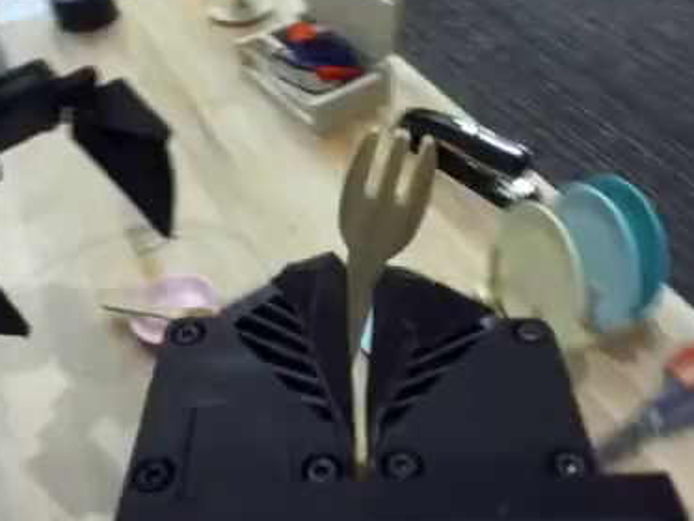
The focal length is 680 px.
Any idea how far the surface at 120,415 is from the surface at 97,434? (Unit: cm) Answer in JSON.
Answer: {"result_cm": 2}
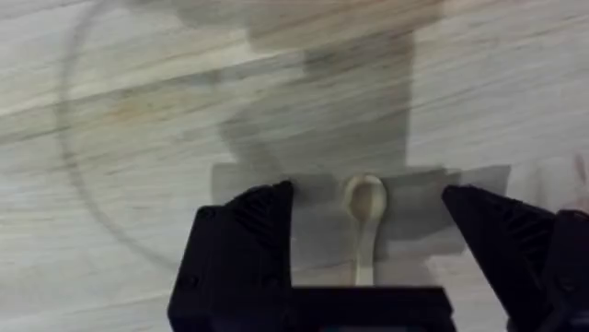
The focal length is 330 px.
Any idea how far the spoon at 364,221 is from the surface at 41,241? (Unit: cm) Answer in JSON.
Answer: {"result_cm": 20}
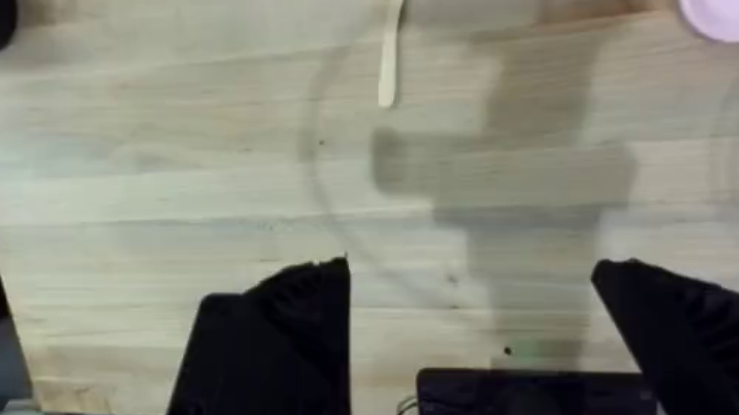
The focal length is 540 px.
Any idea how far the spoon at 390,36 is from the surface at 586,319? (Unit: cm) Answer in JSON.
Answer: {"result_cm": 28}
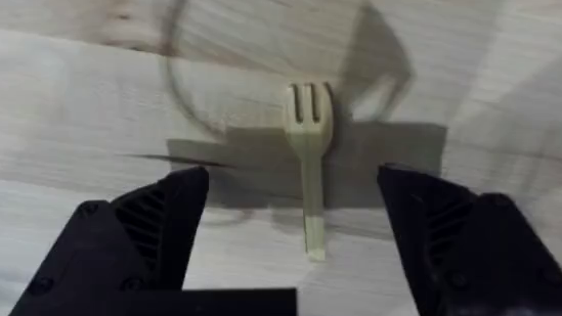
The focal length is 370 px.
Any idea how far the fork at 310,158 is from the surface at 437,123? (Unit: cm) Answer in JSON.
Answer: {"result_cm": 7}
